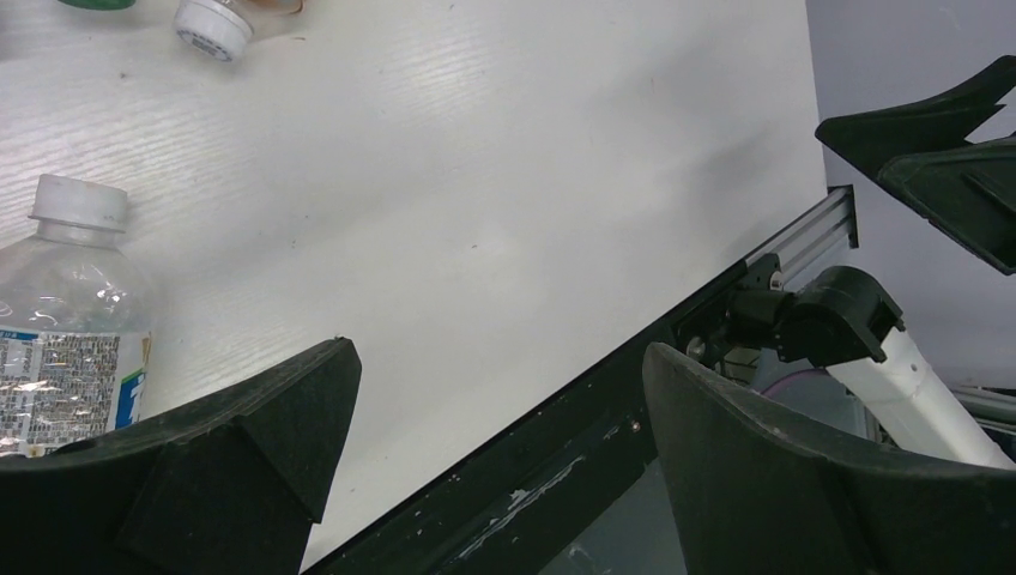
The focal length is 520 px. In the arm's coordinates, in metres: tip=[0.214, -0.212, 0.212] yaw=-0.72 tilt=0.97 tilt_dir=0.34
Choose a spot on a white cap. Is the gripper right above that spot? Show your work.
White cap: pixel (76, 203)
Spot straight below the gripper: (315, 295)
Gap right in the image ≈ -0.107 m
Gap up in the image ≈ 0.047 m
Image right, in the arm's axes = (cos(yaw), sin(yaw)) = (cos(-0.72), sin(-0.72)) = (0.752, -0.659)
Image up, in the arm's axes = (-sin(yaw), cos(yaw)) = (0.659, 0.752)
Move = gap right × image right + gap up × image up = -0.107 × (0.752, -0.659) + 0.047 × (0.659, 0.752) = (-0.049, 0.106) m
New position = tip + move = (0.214, -0.212) + (-0.049, 0.106) = (0.165, -0.106) m
Length of the move = √((-0.049)² + 0.106²) = 0.117 m
Lined up (within 0.02 m)? 0.117 ≥ 0.02, so no
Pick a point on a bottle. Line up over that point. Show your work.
Bottle: pixel (76, 294)
Spot straight below the gripper: (315, 295)
Gap right in the image ≈ -0.108 m
Gap up in the image ≈ 0.010 m
Image right, in the arm's axes = (cos(yaw), sin(yaw)) = (cos(-0.72), sin(-0.72)) = (0.752, -0.659)
Image up, in the arm's axes = (-sin(yaw), cos(yaw)) = (0.659, 0.752)
Move = gap right × image right + gap up × image up = -0.108 × (0.752, -0.659) + 0.010 × (0.659, 0.752) = (-0.075, 0.079) m
New position = tip + move = (0.214, -0.212) + (-0.075, 0.079) = (0.139, -0.133) m
Length of the move = √((-0.075)² + 0.079²) = 0.109 m
Lined up already (within 0.02 m)? 0.109 ≥ 0.02, so no
